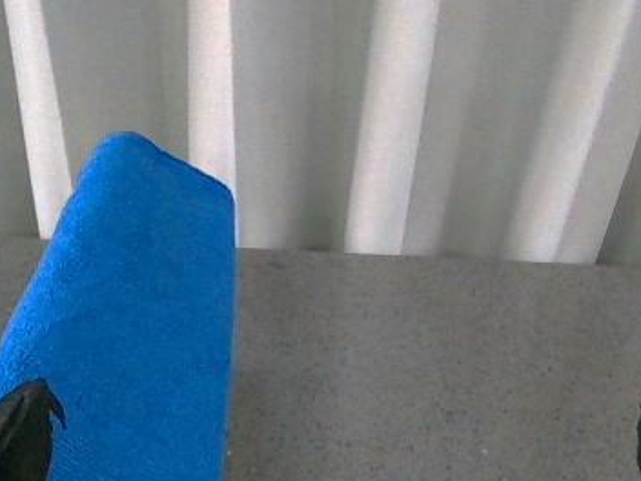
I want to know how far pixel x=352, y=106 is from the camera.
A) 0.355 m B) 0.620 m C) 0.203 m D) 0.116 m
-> B) 0.620 m
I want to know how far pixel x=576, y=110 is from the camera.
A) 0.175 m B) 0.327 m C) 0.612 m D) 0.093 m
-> C) 0.612 m
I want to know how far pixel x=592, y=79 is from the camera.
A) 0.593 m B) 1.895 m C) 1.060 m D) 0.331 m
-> A) 0.593 m
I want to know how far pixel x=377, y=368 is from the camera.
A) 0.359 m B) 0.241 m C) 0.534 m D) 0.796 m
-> C) 0.534 m
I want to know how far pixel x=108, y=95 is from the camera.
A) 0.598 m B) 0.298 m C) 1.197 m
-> A) 0.598 m
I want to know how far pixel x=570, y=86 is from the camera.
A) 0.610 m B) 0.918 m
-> A) 0.610 m
